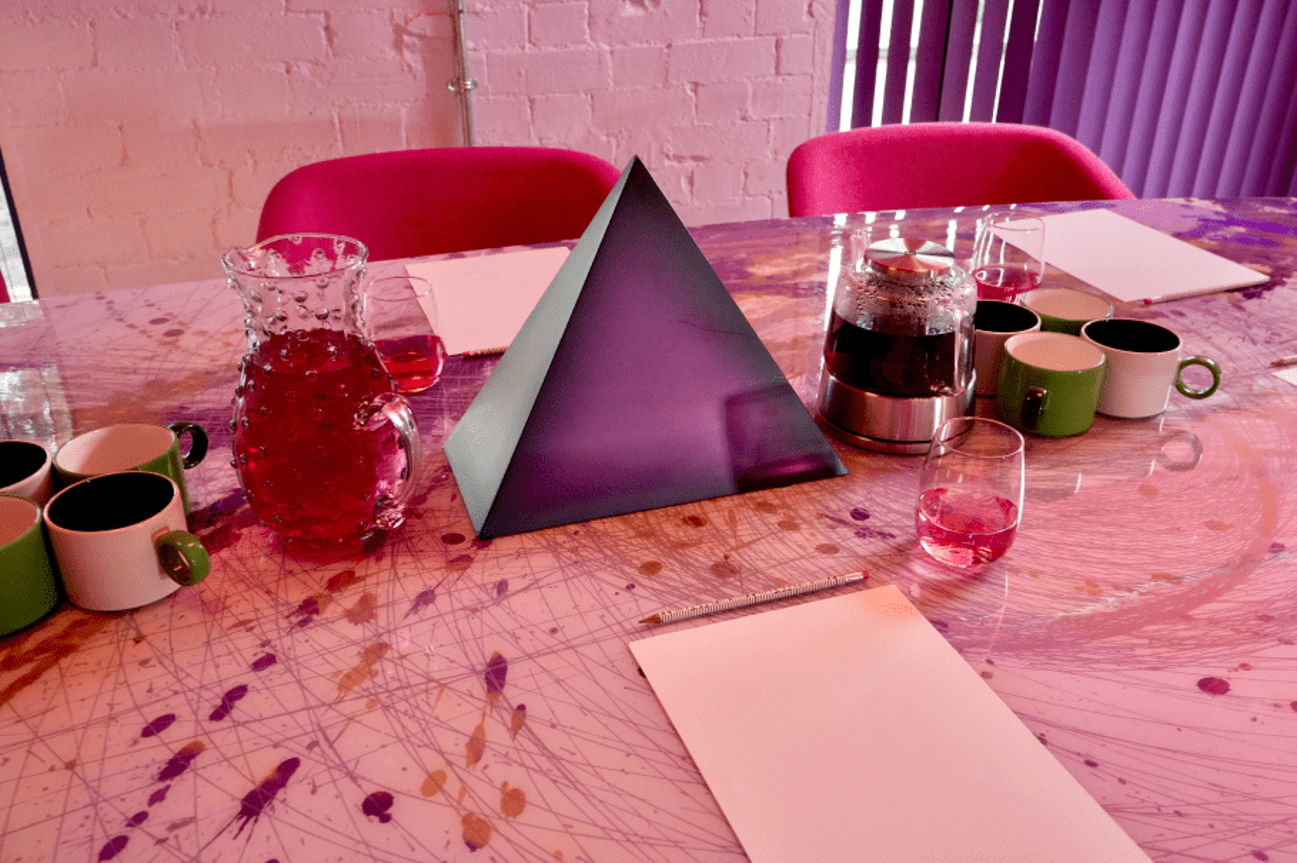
> What is the Euclidean distance between the triangular table sculpture near (631, 387) and the blank notepad near (1137, 258) (cm)?
Straight line: 76.9 centimetres.
> Which is nearer to the camera, would you say: the triangular table sculpture near (631, 387) or the blank notepad near (1137, 258)?
The triangular table sculpture is closer to the camera.
> If I'm looking through this camera, how far away is the glass pitcher near (316, 397) (cm)?
100.5 centimetres.
> What's the spatial distance between the glass pitcher near (316, 397) and the spot at pixel (722, 615) (cm)?
About 33.2 centimetres, straight-line.
> Please verify whether the lens is less than 40 centimetres from the spot at pixel (722, 615). Return a boolean.
false
